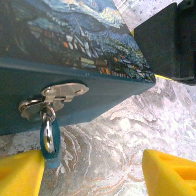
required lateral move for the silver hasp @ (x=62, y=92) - Left.
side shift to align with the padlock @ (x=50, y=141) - Left by 20 millimeters.
